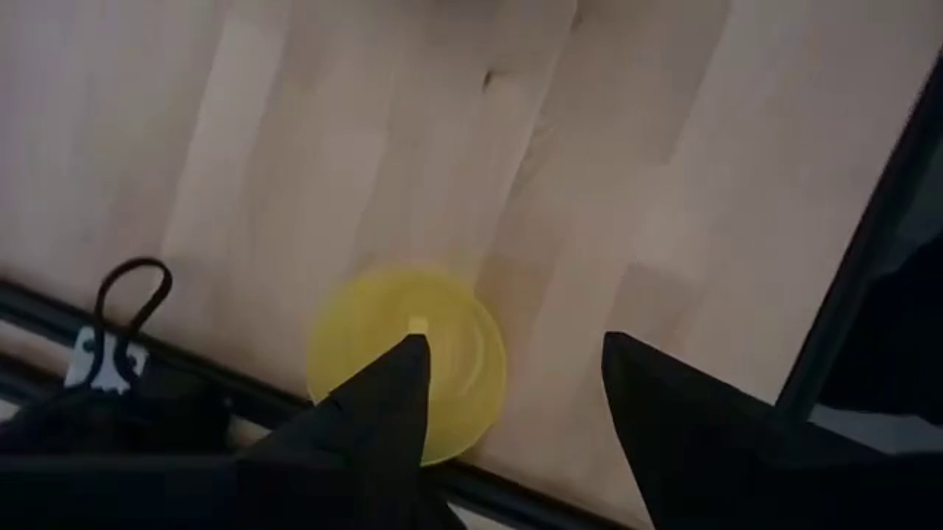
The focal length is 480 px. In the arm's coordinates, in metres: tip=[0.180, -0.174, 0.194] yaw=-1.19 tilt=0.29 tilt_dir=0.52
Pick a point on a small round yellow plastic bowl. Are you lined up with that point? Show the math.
Small round yellow plastic bowl: at (398, 302)
Where the gripper would land: (504, 279)
Offset right in the picture ≈ -0.070 m
Offset up in the picture ≈ -0.016 m
Picture right, in the arm's axes = (cos(yaw), sin(yaw)) = (cos(-1.19), sin(-1.19)) = (0.372, -0.928)
Picture up, in the arm's axes = (-sin(yaw), cos(yaw)) = (0.928, 0.372)
Move = offset right * picture right + offset up * picture up = -0.070 * (0.372, -0.928) + (-0.016) * (0.928, 0.372) = (-0.041, 0.059) m
New position = tip + move = (0.180, -0.174) + (-0.041, 0.059) = (0.139, -0.115) m
Length of the move = sqrt((-0.041)^2 + 0.059^2) = 0.072 m
Lined up (within 0.02 m)? 0.072 >= 0.02, so no
